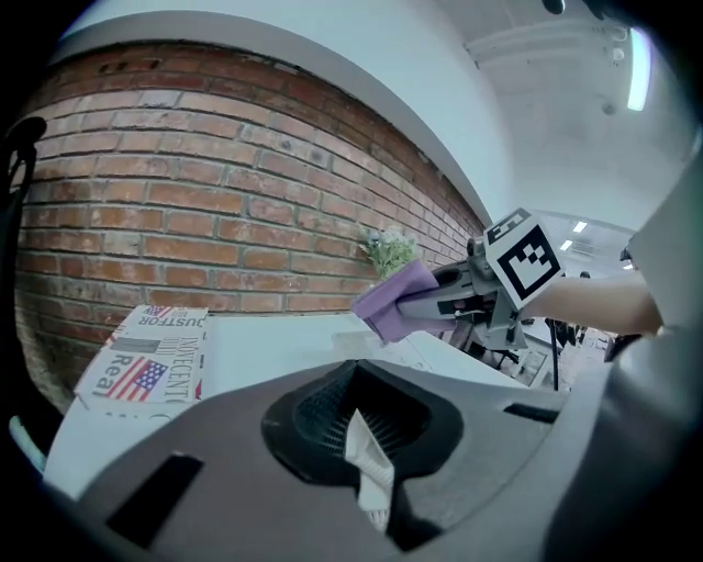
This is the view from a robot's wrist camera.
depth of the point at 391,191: About 55.9 cm
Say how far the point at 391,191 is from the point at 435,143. About 25.7 cm
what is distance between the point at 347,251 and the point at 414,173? About 45.9 cm
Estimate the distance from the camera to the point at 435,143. About 46.9 cm
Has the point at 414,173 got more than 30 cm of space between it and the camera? Yes
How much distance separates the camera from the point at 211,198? About 27.8 cm
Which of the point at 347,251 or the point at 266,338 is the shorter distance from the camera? The point at 266,338
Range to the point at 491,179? About 80.2 cm
